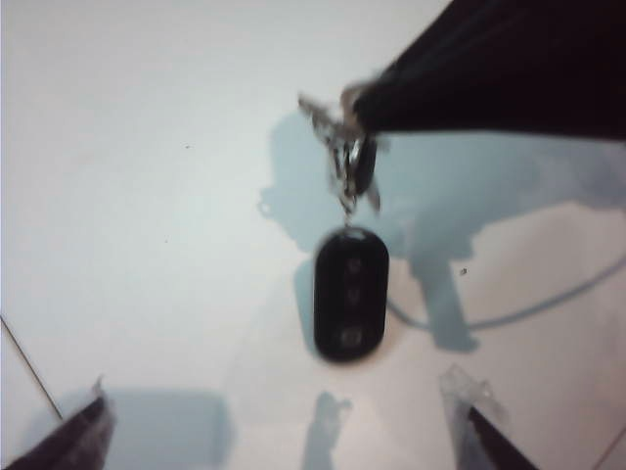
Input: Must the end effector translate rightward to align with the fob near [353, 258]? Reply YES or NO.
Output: YES.
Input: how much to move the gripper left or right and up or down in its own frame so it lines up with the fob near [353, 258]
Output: Right by 2.3 cm; down by 2.5 cm.
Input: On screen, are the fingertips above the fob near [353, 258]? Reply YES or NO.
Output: NO.
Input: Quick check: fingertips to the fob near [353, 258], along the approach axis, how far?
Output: Around 10.2 cm.
